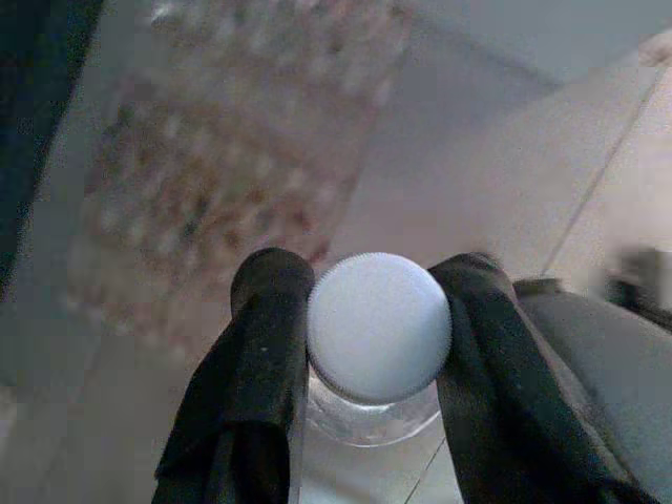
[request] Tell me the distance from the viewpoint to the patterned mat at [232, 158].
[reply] 0.655m
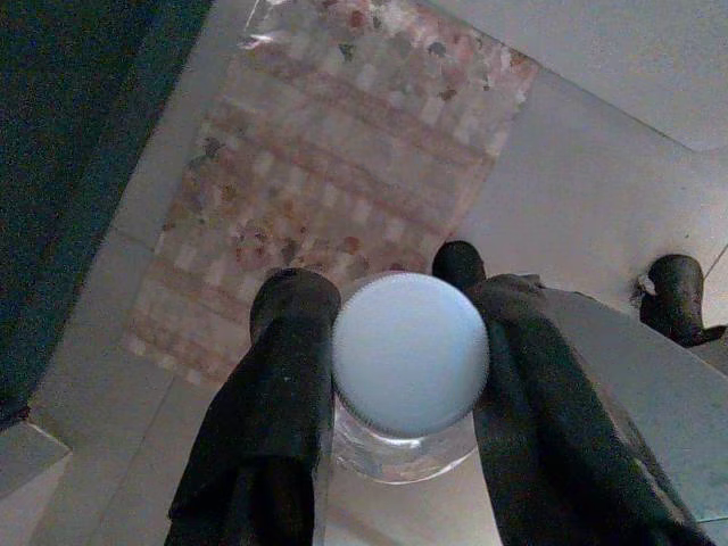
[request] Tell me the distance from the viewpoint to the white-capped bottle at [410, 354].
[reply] 0.078m
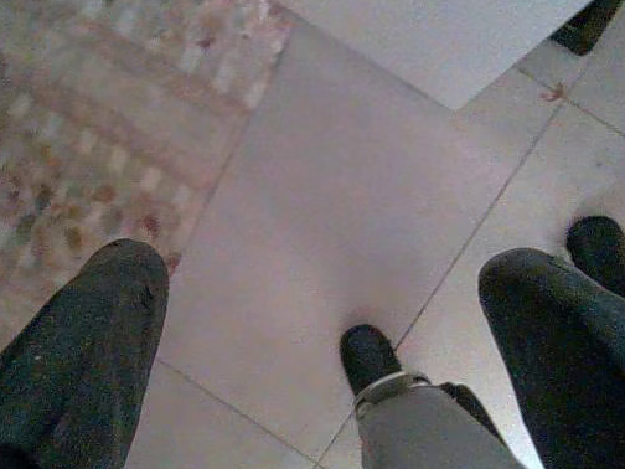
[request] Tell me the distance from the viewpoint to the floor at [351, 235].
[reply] 0.667m
